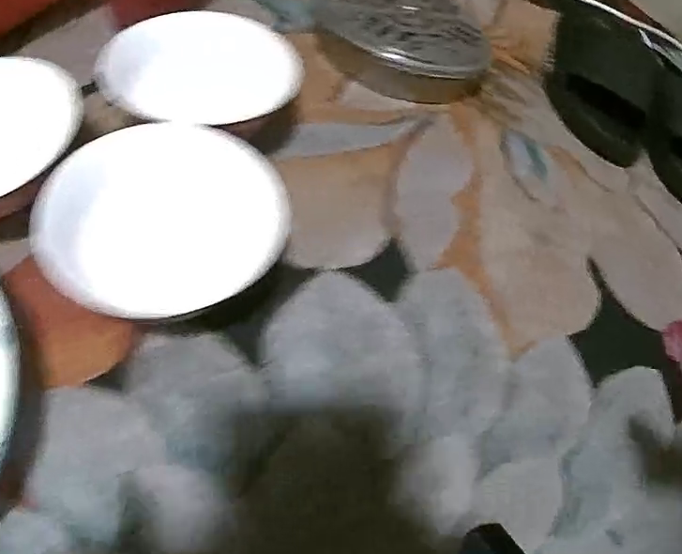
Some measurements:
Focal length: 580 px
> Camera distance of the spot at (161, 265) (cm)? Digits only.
27.1
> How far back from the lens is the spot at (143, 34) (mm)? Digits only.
318
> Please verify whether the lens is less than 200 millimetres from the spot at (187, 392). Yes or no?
no
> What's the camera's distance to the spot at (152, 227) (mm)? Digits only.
275
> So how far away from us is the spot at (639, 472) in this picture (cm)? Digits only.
30.1
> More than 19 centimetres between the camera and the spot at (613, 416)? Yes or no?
yes
